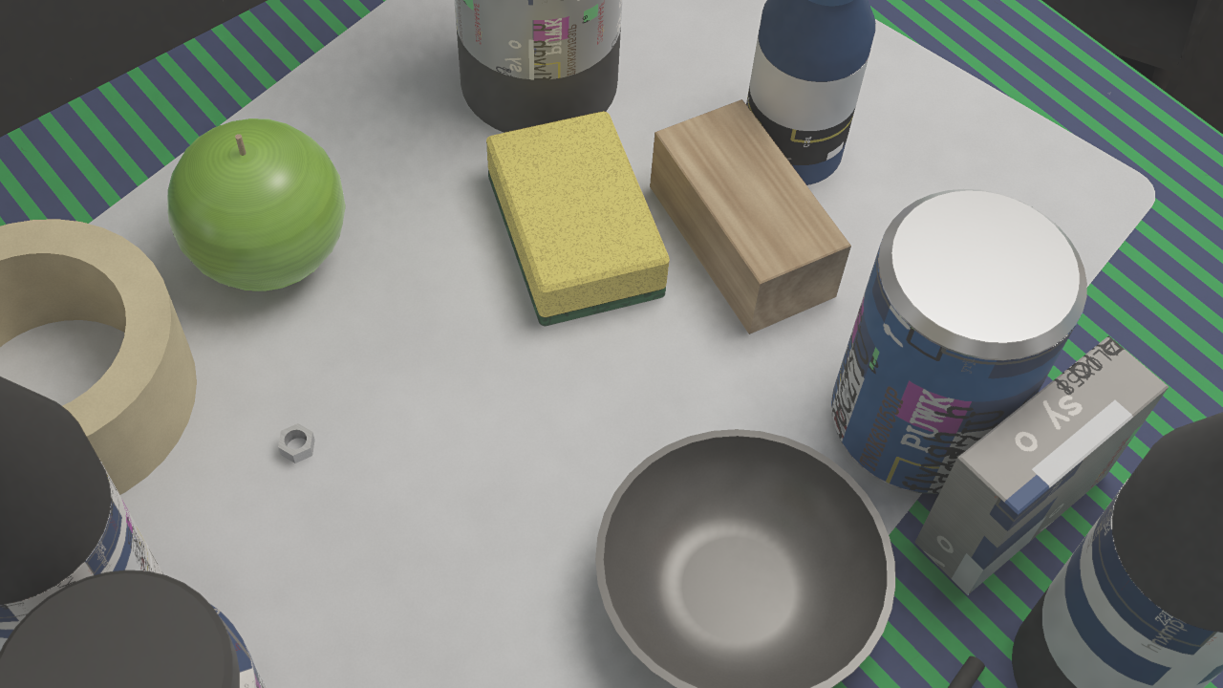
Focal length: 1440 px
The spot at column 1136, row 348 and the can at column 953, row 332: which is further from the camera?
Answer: the spot at column 1136, row 348
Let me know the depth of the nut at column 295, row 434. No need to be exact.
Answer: about 580 millimetres
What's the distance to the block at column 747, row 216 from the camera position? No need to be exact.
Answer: about 604 millimetres
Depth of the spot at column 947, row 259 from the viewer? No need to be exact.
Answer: about 507 millimetres
